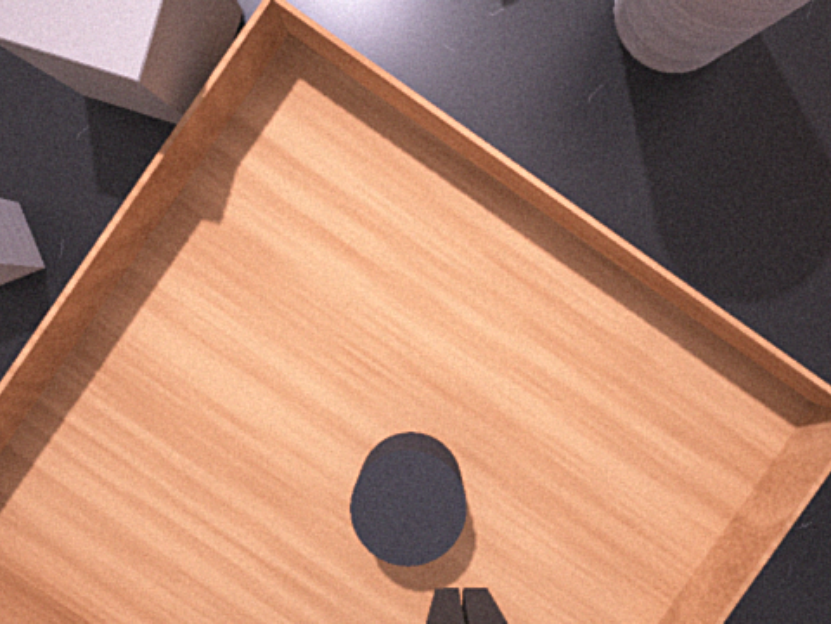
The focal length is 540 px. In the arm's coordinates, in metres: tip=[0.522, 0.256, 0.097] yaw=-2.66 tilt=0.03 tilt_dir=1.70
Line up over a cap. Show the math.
Cap: at (409, 500)
Going straight down, the gripper lands at: (451, 527)
Gap right in the picture: about -0.014 m
Gap up in the picture: about 0.010 m
Picture right, in the arm's axes = (cos(yaw), sin(yaw)) = (cos(-2.66), sin(-2.66)) = (-0.886, -0.463)
Picture up, in the arm's axes = (-sin(yaw), cos(yaw)) = (0.463, -0.886)
Move = gap right * picture right + gap up * picture up = -0.014 * (-0.886, -0.463) + 0.010 * (0.463, -0.886) = (0.017, -0.002) m
Target = tip + move = (0.522, 0.256) + (0.017, -0.002) = (0.539, 0.254) m
Length of the move = sqrt(0.017^2 + (-0.002)^2) = 0.017 m
Lined up to begin with (within 0.02 m)? 0.017 < 0.02, so yes
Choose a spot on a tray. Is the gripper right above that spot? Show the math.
Tray: at (348, 333)
Going straight down, the gripper lands at: (451, 527)
Gap right in the picture: about -0.040 m
Gap up in the picture: about 0.067 m
Picture right, in the arm's axes = (cos(yaw), sin(yaw)) = (cos(-2.66), sin(-2.66)) = (-0.886, -0.463)
Picture up, in the arm's axes = (-sin(yaw), cos(yaw)) = (0.463, -0.886)
Move = gap right * picture right + gap up * picture up = -0.040 * (-0.886, -0.463) + 0.067 * (0.463, -0.886) = (0.066, -0.041) m
Target = tip + move = (0.522, 0.256) + (0.066, -0.041) = (0.588, 0.215) m
Length of the move = sqrt(0.066^2 + (-0.041)^2) = 0.078 m
Lined up (within 0.02 m)? 0.078 >= 0.02, so no
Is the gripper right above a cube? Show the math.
Cube: at (120, 45)
Going straight down, the gripper lands at: (451, 527)
Gap right in the picture: about -0.101 m
Gap up in the picture: about 0.158 m
Picture right, in the arm's axes = (cos(yaw), sin(yaw)) = (cos(-2.66), sin(-2.66)) = (-0.886, -0.463)
Picture up, in the arm's axes = (-sin(yaw), cos(yaw)) = (0.463, -0.886)
Move = gap right * picture right + gap up * picture up = -0.101 * (-0.886, -0.463) + 0.158 * (0.463, -0.886) = (0.163, -0.093) m
Target = tip + move = (0.522, 0.256) + (0.163, -0.093) = (0.685, 0.163) m
Length of the move = sqrt(0.163^2 + (-0.093)^2) = 0.188 m
Lined up (within 0.02 m)? 0.188 >= 0.02, so no
